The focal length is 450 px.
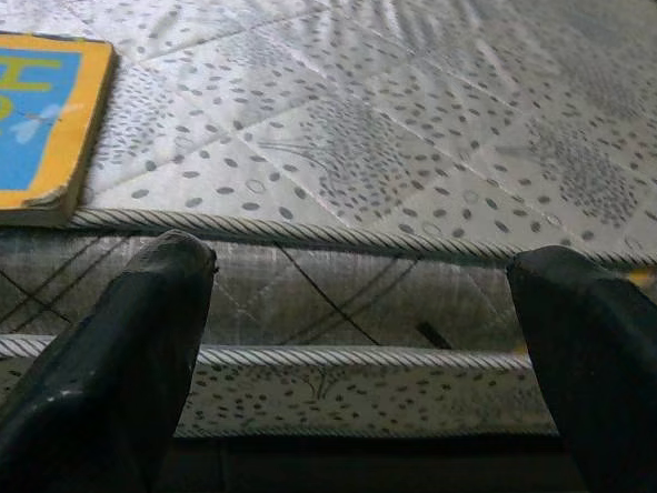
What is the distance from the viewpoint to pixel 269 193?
24.7 centimetres

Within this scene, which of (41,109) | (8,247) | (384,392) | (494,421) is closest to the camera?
(8,247)

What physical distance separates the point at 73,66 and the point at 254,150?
0.130m

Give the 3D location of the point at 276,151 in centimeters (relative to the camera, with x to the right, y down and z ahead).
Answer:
(-3.1, -5.7, 27.0)

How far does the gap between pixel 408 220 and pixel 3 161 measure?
205 millimetres

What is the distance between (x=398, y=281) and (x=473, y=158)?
116mm

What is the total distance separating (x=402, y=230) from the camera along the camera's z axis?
24.8 cm

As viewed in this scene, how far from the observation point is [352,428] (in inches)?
13.70

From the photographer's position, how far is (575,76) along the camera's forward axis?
0.419 m

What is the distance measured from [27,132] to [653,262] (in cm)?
35.3

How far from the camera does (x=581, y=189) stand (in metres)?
0.300

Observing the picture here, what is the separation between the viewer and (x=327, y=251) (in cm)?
23.2

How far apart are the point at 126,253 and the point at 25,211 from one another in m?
0.045

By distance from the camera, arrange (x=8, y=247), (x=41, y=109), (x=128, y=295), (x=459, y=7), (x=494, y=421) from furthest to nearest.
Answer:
1. (x=459, y=7)
2. (x=494, y=421)
3. (x=41, y=109)
4. (x=8, y=247)
5. (x=128, y=295)

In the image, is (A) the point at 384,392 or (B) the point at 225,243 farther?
(A) the point at 384,392

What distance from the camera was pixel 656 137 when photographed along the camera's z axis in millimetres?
368

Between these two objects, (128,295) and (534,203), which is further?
(534,203)

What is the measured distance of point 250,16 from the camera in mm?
384

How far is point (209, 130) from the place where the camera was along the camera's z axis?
10.76 inches

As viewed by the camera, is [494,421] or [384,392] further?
[494,421]

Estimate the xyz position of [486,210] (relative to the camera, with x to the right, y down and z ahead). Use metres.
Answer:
(0.094, -0.022, 0.270)

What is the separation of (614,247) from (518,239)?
0.063 m

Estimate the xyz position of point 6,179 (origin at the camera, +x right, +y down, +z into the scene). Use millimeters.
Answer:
(-149, -31, 208)
